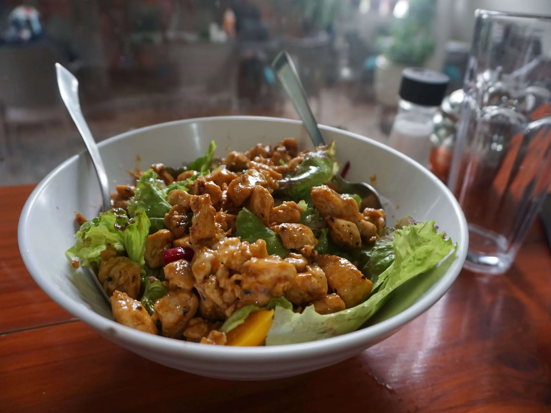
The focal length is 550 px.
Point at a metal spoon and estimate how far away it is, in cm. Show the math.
Location: (90, 144)
Edges: (60, 65), (108, 301)
Apparent span = sqrt((108 - 60)^2 + (301 - 65)^2) = 241 px
Actual span: about 14.9 cm
Distance from the camera = focal length * actual span / apparent span = 550 * 14.9 / 241 = 34.0 cm
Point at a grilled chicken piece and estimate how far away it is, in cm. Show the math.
Location: (264, 279)
Edges: (240, 299), (292, 265)
Apparent span = sqrt((292 - 240)^2 + (299 - 265)^2) = 62 px
Actual span: about 2.8 cm
Distance from the camera = focal length * actual span / apparent span = 550 * 2.8 / 62 = 24.8 cm
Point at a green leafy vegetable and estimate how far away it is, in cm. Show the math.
Location: (349, 320)
Edges: (266, 344), (448, 239)
Apparent span = sqrt((448 - 266)^2 + (344 - 239)^2) = 210 px
Actual span: about 10.2 cm
Distance from the camera = focal length * actual span / apparent span = 550 * 10.2 / 210 = 26.7 cm
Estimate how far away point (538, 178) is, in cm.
38.3
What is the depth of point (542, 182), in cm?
37.9
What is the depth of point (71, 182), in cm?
31.9
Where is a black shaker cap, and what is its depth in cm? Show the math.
Location: (423, 86)
Edges: (401, 83), (445, 90)
Apparent span = sqrt((445 - 401)^2 + (90 - 83)^2) = 45 px
Actual span: about 3.7 cm
Distance from the camera = focal length * actual span / apparent span = 550 * 3.7 / 45 = 45.2 cm
